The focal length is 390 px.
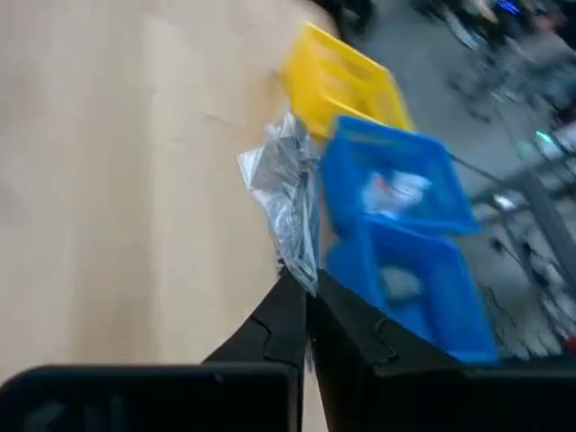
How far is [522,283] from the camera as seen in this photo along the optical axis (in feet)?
9.61

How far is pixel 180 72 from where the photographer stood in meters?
0.34

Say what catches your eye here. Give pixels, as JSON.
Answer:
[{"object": "crinkled clear packet", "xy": [285, 197]}]

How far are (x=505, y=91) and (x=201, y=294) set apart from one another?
3.63m

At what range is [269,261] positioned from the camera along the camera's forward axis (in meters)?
0.31

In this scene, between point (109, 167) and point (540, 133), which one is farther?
point (540, 133)

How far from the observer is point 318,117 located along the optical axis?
1.301 feet

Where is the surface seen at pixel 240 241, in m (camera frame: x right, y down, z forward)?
(-0.037, 0.020, 0.299)

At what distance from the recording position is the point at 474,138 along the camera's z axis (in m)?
3.16

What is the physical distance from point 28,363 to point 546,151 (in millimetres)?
3273

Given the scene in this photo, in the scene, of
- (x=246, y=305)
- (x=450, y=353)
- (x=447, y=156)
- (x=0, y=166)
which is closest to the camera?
(x=0, y=166)

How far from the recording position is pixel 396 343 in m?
0.07

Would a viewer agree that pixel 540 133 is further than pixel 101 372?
Yes

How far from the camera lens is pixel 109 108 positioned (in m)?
0.27

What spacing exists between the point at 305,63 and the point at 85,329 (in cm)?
32.2

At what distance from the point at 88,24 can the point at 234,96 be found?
136 millimetres

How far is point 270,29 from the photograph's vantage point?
1.578ft

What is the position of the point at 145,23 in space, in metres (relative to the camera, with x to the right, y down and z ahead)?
(-0.127, -0.172, 0.339)
